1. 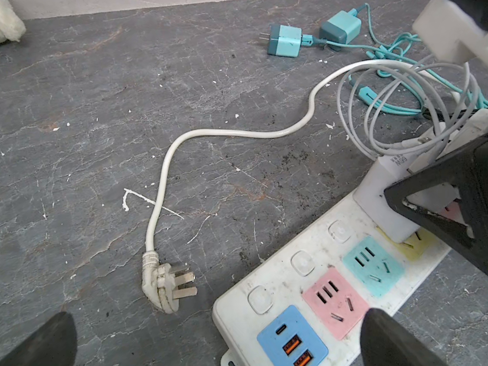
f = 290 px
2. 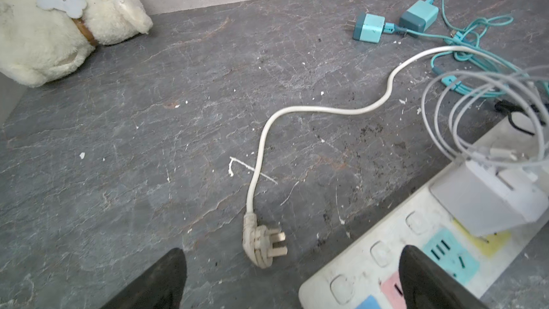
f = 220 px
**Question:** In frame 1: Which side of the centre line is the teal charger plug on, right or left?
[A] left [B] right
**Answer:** B

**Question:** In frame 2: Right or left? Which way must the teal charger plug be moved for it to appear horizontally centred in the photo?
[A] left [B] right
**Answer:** A

